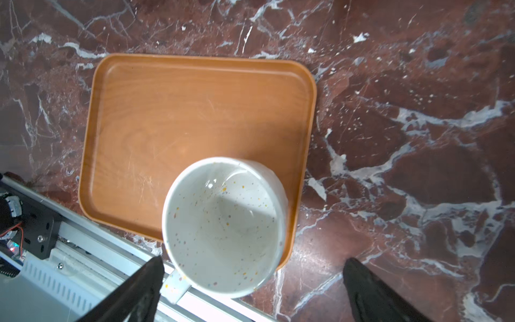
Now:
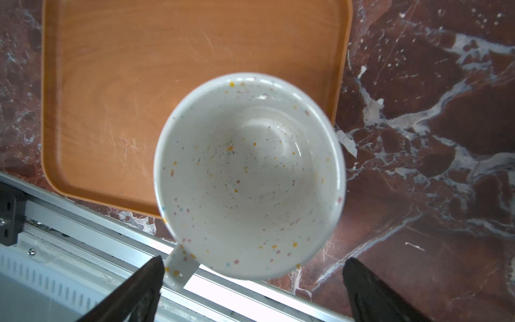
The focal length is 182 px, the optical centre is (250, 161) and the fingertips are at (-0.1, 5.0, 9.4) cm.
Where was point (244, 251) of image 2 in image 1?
[222, 276]
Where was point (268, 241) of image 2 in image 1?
[242, 269]
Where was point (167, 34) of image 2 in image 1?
[181, 99]
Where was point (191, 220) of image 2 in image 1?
[186, 250]
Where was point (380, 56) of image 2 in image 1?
[342, 121]
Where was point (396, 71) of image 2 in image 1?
[354, 133]
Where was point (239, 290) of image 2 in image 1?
[228, 311]
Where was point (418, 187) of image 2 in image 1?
[377, 229]
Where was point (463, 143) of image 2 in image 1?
[412, 193]
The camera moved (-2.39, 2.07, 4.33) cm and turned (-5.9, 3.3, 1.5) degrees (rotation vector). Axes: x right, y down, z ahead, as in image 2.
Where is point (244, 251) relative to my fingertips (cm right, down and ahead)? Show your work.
In image 1: (222, 276)
Lens distortion: small
With the camera's turn undone = (222, 276) rotated by (5.9, -3.3, -1.5) degrees = (216, 253)
Parallax in x = 216 − 244 = -28 px
Pixels from centre = 216 − 250 = -34 px
Depth = (focal length × move right − pixels from centre × move ahead) / parallax = (182 × (-2.39) − (-34) × 4.33) / (-28) = (-434.98 − (-147.22)) / (-28) = -287.76 / (-28) = 10.3 cm
Right of the camera ≈ -0.3 cm
Down from the camera ≈ 4.7 cm
Offset = (right, down, depth) − fingertips = (-0.3, 4.7, 10.3) − (-0.1, 5.0, 9.4) = (-0.2, -0.3, 0.9) cm
Between the fingers? maybe
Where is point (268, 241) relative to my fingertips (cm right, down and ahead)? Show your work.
In image 1: (242, 269)
Lens distortion: small
With the camera's turn undone = (242, 269) rotated by (5.9, -3.3, -1.5) degrees = (235, 246)
Parallax in x = 235 − 268 = -33 px
Pixels from centre = 235 − 250 = -15 px
Depth = (focal length × move right − pixels from centre × move ahead) / parallax = (182 × (-2.39) − (-15) × 4.33) / (-33) = (-434.98 − (-64.95)) / (-33) = -370.03 / (-33) = 11.2 cm
Right of the camera ≈ 1.1 cm
Down from the camera ≈ 4.6 cm
Offset = (right, down, depth) − fingertips = (1.1, 4.6, 11.2) − (-0.1, 5.0, 9.4) = (1.2, -0.4, 1.8) cm
Between the fingers? no
